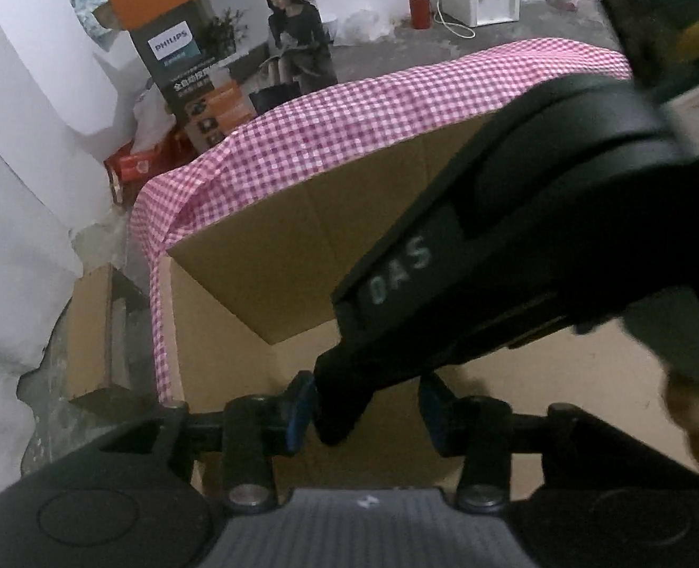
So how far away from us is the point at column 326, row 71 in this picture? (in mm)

Approximately 948 millimeters.

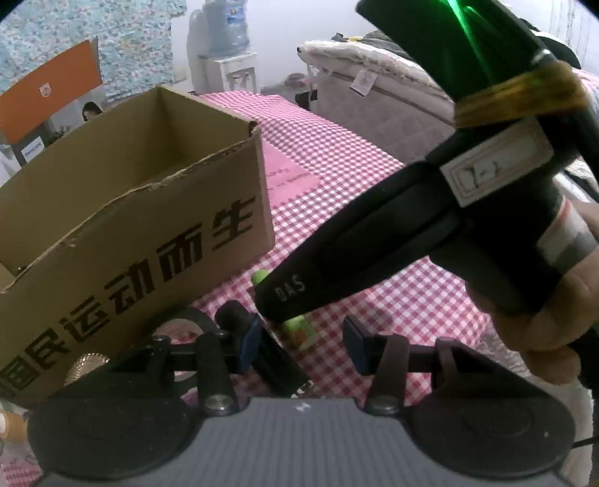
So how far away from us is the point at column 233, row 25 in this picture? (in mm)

Approximately 1128 millimeters.

